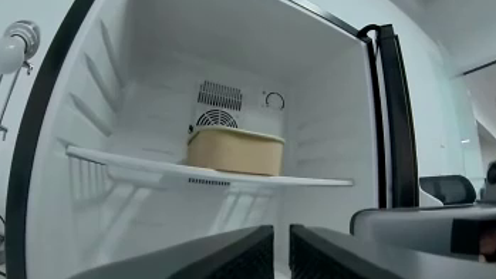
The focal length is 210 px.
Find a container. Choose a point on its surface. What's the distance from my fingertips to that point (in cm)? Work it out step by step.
Where the fingertips would meet: pixel (289, 220), depth ≈ 11.0 cm
Container: pixel (213, 147), depth ≈ 22.5 cm
Forward = object depth - fingertip depth = 22.5 - 11.0 = 11.5 cm
Right of the fingertips ≈ -7.4 cm
Down from the fingertips ≈ -2.6 cm
Distance = √(forward² + right² + down²) = √(11.5² + (-7.4)² + (-2.6)²) = 13.9 cm
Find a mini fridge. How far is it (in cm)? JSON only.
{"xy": [174, 40], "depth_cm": 35.4}
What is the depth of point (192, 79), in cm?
40.1
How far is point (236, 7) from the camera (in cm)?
28.8
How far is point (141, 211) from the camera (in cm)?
30.5
